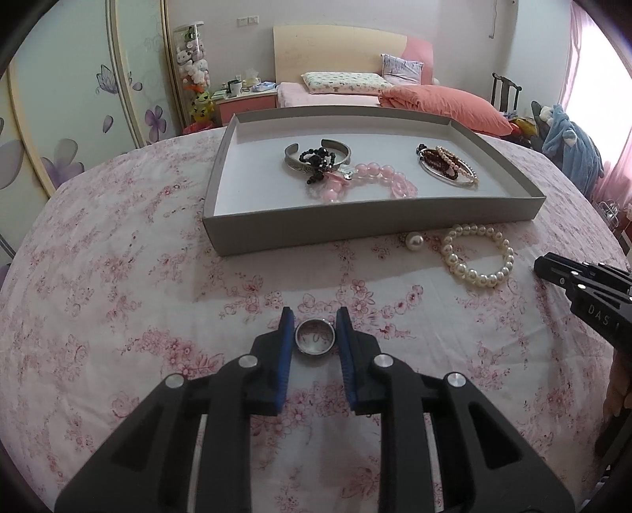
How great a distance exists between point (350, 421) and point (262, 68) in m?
2.272

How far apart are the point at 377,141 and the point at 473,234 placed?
169 mm

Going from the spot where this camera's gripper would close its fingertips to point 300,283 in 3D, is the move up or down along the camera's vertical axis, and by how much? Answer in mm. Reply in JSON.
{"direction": "up", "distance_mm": 19}

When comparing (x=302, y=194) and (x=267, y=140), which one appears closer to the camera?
(x=302, y=194)

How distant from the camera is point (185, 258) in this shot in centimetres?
15.5

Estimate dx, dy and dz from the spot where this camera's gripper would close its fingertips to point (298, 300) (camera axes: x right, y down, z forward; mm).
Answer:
(-9, -10, 7)

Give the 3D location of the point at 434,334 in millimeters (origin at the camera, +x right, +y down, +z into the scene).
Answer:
(69, 44, 122)

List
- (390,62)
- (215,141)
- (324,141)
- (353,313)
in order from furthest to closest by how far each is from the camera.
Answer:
(390,62), (215,141), (324,141), (353,313)

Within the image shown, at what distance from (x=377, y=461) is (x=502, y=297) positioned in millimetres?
137

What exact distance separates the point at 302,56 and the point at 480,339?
2207 millimetres

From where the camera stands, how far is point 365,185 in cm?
20.5

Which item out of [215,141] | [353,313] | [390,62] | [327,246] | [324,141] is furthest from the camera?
[390,62]

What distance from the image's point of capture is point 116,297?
0.131 metres

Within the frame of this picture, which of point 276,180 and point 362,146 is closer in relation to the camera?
point 276,180

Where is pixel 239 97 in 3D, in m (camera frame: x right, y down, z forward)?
(-0.564, -1.195, 1.461)

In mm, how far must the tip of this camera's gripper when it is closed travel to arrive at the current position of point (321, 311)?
7

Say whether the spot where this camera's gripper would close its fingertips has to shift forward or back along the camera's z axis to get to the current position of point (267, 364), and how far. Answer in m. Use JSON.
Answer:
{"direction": "back", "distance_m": 0.053}

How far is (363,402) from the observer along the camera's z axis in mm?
62

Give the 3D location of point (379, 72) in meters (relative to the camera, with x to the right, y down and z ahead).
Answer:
(0.583, -1.672, 1.660)

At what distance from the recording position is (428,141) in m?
0.289

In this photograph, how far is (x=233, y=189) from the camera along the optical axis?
200 millimetres

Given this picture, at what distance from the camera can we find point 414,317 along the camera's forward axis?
13.0 centimetres

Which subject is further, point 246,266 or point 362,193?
point 362,193

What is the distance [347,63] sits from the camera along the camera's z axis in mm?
1586

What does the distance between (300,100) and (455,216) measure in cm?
152.3

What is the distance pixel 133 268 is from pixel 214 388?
0.471ft

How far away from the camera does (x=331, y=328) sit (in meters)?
0.121
